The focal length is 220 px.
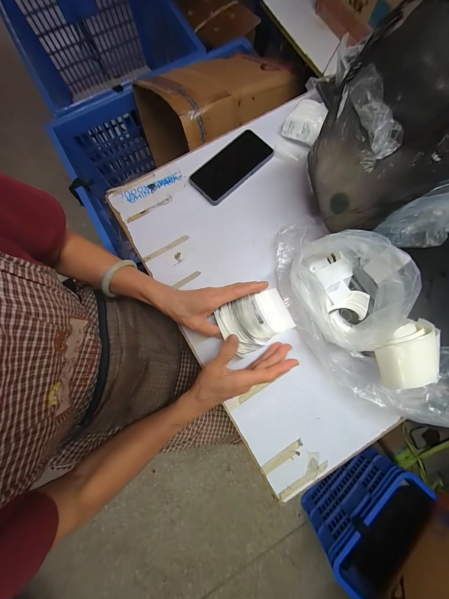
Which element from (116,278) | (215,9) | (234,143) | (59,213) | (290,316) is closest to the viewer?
(59,213)

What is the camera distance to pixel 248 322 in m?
0.358

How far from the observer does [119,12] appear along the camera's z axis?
1.133 m

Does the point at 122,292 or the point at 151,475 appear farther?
the point at 151,475

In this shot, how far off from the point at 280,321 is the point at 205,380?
6.38 inches

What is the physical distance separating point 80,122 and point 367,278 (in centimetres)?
105.8

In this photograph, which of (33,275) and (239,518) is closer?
(33,275)

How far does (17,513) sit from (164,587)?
4.078ft

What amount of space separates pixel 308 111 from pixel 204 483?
4.449 feet

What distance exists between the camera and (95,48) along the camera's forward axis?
120.9cm

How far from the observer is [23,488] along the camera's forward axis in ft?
0.659

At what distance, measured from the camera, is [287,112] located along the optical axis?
44.8 centimetres

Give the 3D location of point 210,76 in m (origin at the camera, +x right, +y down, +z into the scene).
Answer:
(-0.044, -0.683, 0.675)

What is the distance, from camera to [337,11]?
570 mm

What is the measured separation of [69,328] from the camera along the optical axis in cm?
25.8

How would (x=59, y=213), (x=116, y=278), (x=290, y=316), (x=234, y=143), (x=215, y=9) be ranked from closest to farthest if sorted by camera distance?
1. (x=59, y=213)
2. (x=116, y=278)
3. (x=290, y=316)
4. (x=234, y=143)
5. (x=215, y=9)

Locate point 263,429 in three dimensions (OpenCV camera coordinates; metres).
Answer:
(0.062, 0.209, 0.354)

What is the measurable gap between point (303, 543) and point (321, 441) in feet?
3.294

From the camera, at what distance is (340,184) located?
315mm

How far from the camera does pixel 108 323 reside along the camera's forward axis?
373 millimetres

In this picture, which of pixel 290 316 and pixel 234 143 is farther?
pixel 234 143

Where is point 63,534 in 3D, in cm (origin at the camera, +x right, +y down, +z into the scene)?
(-19.0, 27.7, 26.0)

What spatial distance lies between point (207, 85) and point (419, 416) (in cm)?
91.6
